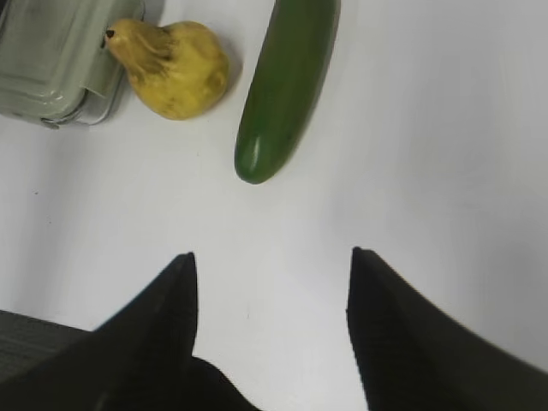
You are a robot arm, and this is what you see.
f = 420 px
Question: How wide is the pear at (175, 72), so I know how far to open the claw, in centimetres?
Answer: about 7.0 centimetres

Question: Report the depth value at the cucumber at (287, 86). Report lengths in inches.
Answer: about 11.5 inches

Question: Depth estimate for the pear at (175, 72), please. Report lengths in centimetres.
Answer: about 29.0 centimetres

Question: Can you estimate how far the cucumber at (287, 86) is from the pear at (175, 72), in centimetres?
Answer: about 7.7 centimetres

